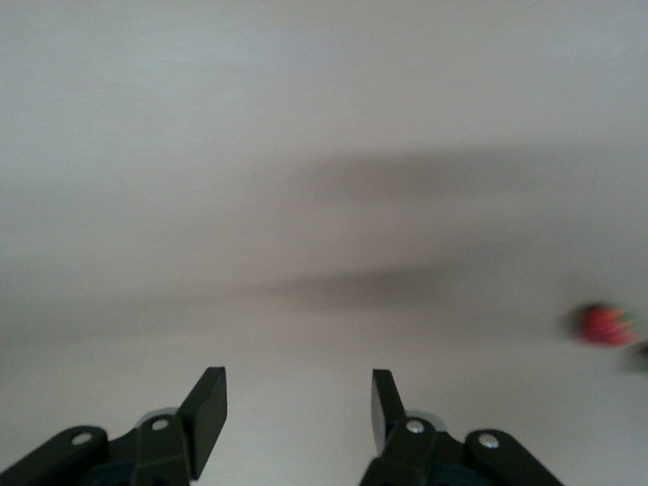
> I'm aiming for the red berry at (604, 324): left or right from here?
right
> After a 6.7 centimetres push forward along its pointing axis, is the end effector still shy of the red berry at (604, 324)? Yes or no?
Yes.
